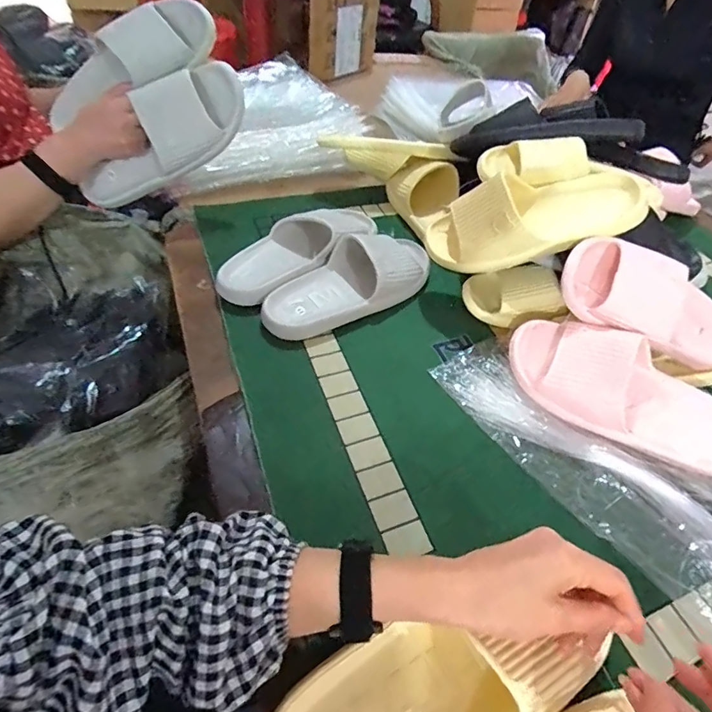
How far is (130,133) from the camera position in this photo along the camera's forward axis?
64.5cm

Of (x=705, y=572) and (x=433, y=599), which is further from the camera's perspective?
(x=705, y=572)

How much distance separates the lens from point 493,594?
30.8cm

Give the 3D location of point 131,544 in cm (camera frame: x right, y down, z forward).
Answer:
(-13.9, 11.7, 30.5)

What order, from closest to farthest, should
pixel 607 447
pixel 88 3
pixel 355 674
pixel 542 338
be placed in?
1. pixel 355 674
2. pixel 607 447
3. pixel 542 338
4. pixel 88 3

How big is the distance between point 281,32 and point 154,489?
1.289 meters

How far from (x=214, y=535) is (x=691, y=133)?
4.765 feet

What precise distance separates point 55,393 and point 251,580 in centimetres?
48.1

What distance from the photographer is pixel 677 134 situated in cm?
116.8

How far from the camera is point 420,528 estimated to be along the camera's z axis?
436mm

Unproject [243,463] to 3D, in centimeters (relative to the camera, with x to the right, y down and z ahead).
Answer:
(-11.0, 10.4, 47.3)

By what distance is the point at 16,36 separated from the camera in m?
1.040

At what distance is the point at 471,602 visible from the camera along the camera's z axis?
305 millimetres

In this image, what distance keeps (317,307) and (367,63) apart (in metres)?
1.068

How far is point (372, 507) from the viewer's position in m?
0.448

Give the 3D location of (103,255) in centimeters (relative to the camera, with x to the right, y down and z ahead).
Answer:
(-42.5, -17.1, 79.8)

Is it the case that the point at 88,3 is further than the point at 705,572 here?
Yes

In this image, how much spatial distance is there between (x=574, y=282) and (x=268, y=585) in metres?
0.414

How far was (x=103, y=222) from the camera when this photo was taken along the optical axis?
779mm

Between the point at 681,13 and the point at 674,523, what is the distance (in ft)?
3.924

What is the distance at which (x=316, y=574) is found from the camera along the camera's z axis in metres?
0.320

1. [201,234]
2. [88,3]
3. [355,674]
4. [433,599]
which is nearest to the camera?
[433,599]
